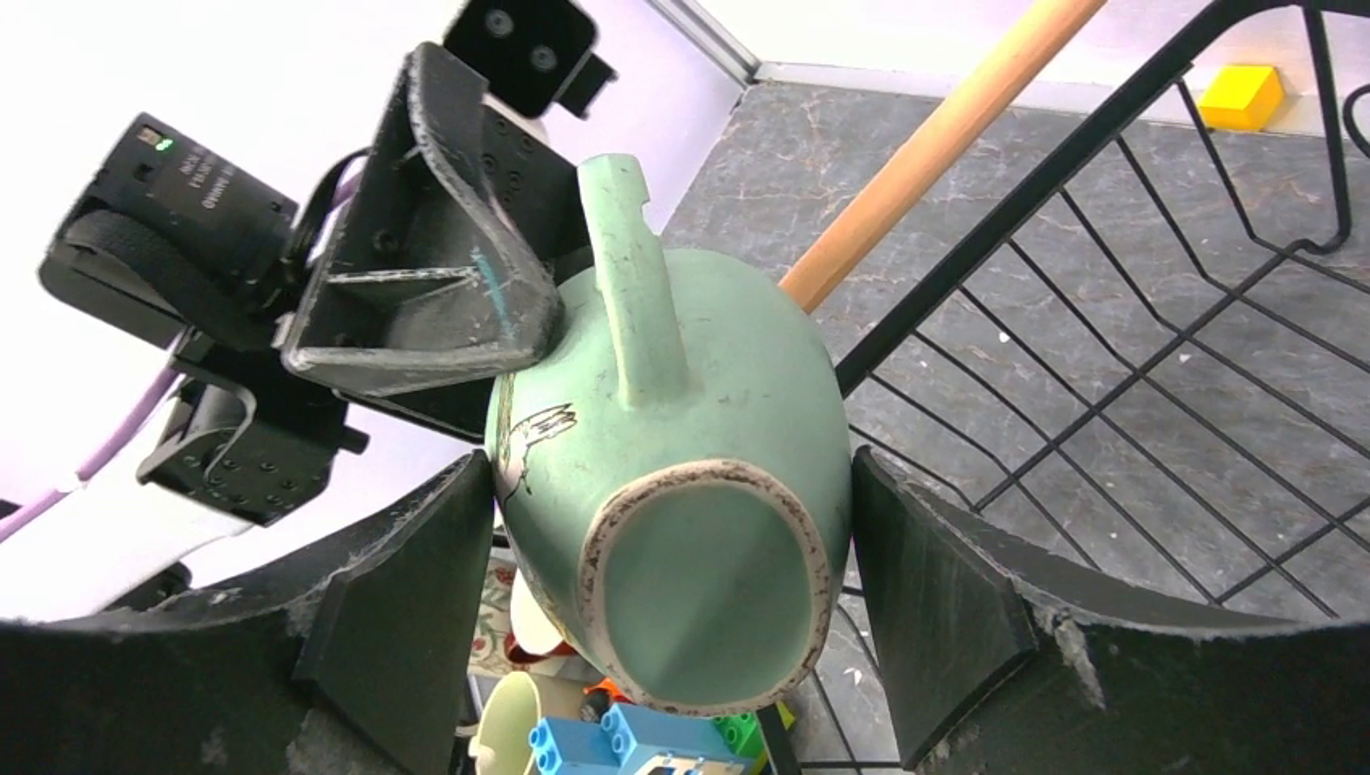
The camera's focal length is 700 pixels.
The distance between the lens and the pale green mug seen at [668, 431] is 11 centimeters.
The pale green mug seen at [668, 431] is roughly 7 centimeters across.
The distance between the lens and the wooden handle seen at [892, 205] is 27 centimeters.
